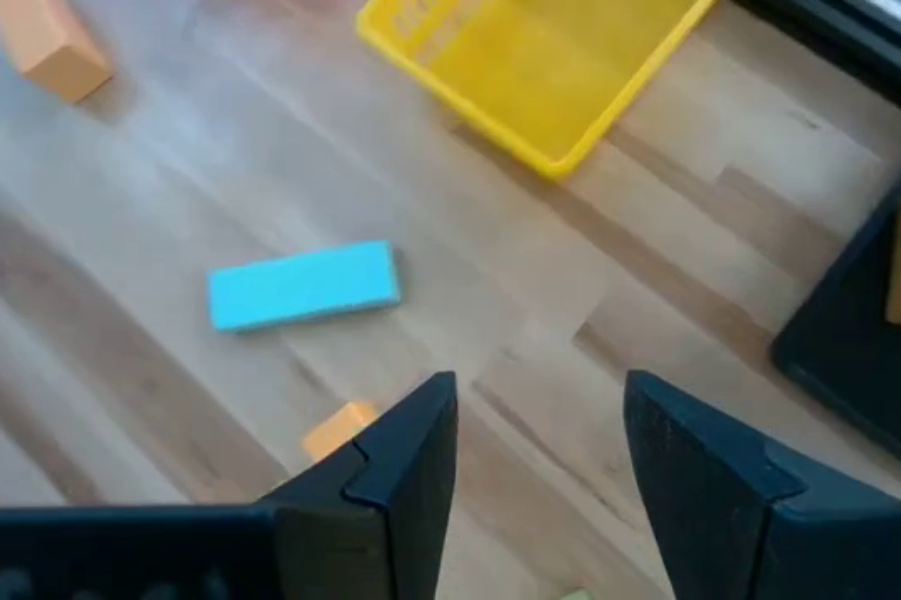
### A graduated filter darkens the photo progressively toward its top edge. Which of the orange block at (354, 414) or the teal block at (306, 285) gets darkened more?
the teal block

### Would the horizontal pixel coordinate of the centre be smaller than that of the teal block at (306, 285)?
no

